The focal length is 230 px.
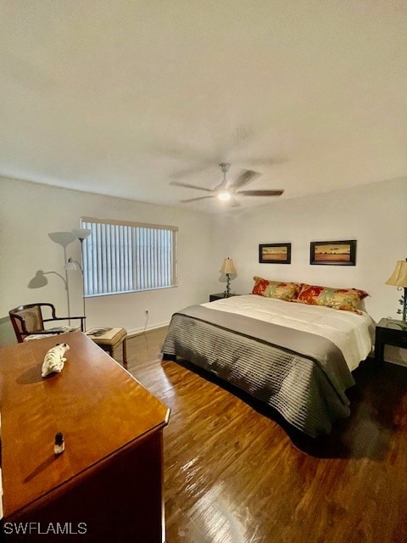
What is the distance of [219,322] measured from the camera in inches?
103

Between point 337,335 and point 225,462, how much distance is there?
4.76 ft

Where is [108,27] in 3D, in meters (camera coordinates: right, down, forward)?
(-0.42, -1.08, 1.02)

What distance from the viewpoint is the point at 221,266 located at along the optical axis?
5.17 meters

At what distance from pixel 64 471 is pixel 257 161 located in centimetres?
259

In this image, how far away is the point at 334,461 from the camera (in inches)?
62.1

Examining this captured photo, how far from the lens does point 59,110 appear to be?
5.17 ft

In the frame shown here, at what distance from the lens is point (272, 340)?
6.91 feet

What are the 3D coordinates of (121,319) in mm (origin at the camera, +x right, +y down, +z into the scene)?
(-1412, 827, 3971)

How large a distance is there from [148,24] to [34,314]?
293 centimetres

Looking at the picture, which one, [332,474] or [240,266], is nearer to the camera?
[332,474]

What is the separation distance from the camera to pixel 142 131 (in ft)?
6.04

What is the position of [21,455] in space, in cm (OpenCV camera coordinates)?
(-57, 58, 72)

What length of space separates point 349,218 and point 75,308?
14.0 feet

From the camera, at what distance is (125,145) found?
207 centimetres

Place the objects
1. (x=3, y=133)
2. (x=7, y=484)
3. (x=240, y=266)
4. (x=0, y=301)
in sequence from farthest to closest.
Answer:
(x=240, y=266)
(x=0, y=301)
(x=3, y=133)
(x=7, y=484)

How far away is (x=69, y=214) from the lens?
11.0 ft

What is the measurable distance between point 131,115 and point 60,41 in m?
0.57

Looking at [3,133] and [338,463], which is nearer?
[338,463]

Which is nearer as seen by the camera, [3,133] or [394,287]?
[3,133]

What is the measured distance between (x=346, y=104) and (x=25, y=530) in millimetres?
2411

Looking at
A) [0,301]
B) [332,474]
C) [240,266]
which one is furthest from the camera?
[240,266]

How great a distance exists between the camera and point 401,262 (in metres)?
2.67
